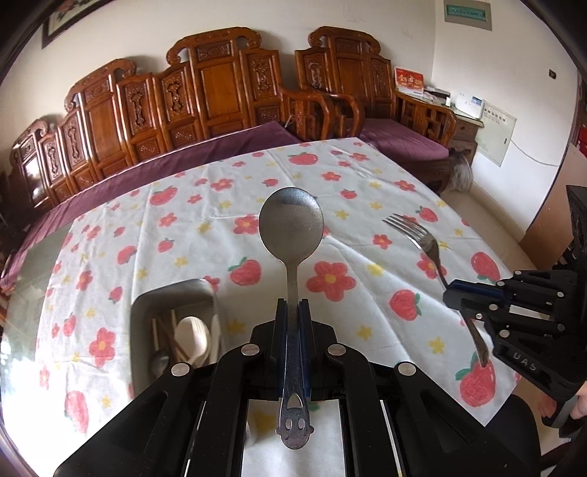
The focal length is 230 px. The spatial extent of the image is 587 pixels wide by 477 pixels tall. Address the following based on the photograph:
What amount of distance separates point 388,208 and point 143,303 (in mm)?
459

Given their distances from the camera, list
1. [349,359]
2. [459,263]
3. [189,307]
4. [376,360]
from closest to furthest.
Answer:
[349,359] < [376,360] < [189,307] < [459,263]

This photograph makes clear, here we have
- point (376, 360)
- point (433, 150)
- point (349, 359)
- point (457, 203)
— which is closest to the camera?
point (349, 359)

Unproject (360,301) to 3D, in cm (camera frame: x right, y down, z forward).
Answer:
(9.2, 7.0, 29.3)

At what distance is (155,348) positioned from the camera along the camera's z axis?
0.793ft

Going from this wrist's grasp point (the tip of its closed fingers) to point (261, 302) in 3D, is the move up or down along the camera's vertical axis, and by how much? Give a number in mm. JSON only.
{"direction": "down", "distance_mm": 36}

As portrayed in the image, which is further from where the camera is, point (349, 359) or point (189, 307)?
point (189, 307)

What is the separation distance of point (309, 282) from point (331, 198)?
0.21 m

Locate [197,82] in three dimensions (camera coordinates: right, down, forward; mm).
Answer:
(-501, -877, 862)

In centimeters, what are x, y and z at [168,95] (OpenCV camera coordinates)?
(-65.3, -81.0, 84.6)

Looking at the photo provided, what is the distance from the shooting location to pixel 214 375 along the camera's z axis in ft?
0.21

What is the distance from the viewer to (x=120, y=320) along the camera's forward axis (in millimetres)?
269

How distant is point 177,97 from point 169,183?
76.0 centimetres

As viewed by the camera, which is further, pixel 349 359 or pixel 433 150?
pixel 433 150

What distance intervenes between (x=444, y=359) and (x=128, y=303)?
477 mm

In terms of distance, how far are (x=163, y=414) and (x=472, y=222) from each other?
1.69 m

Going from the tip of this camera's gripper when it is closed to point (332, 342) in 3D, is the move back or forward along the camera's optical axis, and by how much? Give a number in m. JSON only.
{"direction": "back", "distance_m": 0.043}

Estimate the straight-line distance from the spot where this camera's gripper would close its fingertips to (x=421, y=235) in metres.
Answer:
0.12

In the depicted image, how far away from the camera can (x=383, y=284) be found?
30.8 centimetres

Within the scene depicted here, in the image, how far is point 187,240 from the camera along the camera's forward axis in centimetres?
38.1

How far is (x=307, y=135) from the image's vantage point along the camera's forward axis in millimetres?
907

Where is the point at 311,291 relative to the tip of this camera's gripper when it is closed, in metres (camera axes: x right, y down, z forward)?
(0.026, 0.023, 0.176)

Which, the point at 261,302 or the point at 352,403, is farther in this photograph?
the point at 261,302

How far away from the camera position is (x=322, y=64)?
0.99 meters

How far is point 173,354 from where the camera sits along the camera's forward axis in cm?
24.1

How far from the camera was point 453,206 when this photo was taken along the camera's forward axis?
4.116 ft

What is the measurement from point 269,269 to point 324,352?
0.26 metres
